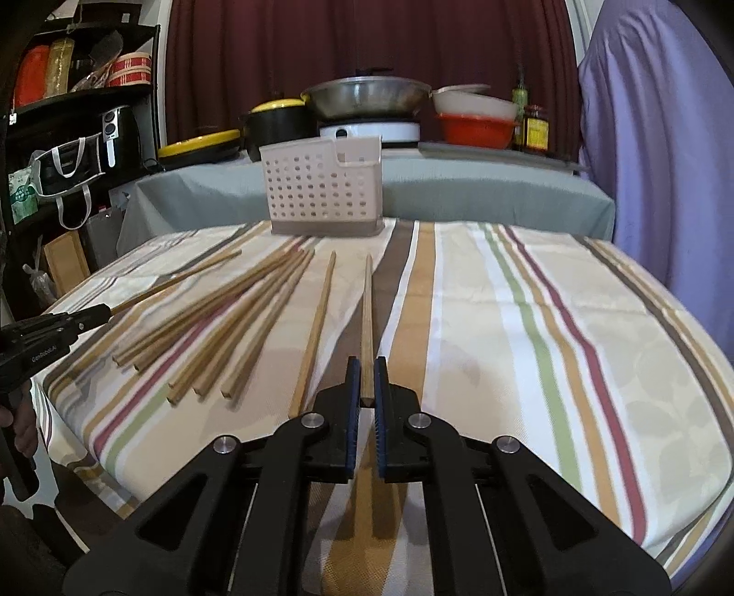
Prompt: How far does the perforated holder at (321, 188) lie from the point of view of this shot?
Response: about 38.5 cm

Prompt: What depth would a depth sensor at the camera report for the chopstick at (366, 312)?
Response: about 21.8 cm

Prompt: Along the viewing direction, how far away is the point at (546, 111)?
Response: about 47.3 cm

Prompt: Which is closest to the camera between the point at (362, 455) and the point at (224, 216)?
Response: the point at (362, 455)

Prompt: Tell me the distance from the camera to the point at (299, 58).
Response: about 81.6 cm

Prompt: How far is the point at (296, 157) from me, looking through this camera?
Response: about 36.9 cm

